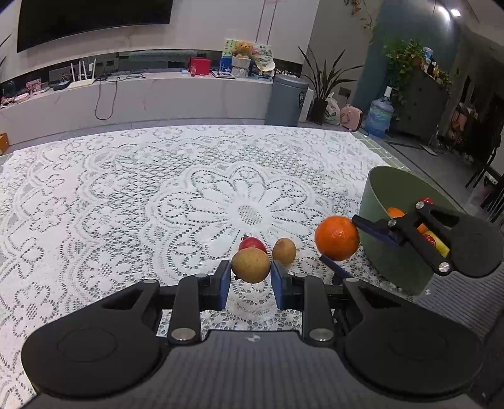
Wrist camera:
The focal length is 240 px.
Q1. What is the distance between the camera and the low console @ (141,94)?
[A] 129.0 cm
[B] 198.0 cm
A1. A

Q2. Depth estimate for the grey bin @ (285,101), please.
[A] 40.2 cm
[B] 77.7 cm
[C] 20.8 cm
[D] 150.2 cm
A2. D

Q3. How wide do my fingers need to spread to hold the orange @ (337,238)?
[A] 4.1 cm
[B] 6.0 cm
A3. A

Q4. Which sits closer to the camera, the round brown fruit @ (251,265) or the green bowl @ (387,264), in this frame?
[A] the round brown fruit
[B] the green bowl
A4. A

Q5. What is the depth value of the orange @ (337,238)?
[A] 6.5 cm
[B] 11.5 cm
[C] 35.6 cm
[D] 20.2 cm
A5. D

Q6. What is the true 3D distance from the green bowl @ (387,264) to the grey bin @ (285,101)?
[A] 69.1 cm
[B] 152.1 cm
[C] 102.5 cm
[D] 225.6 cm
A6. B

